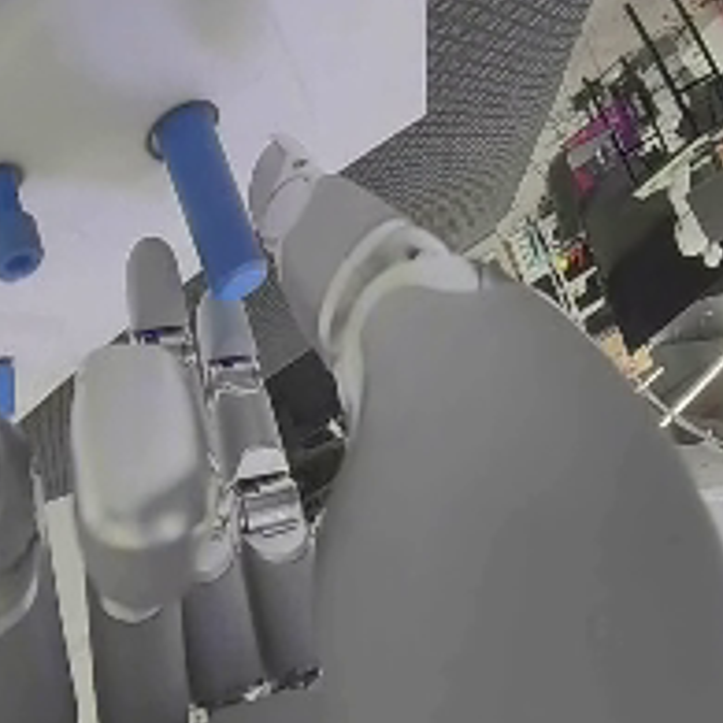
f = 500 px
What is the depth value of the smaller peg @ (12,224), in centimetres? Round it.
10
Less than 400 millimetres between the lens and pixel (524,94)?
yes
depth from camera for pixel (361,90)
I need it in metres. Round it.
0.18
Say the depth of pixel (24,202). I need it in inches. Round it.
5
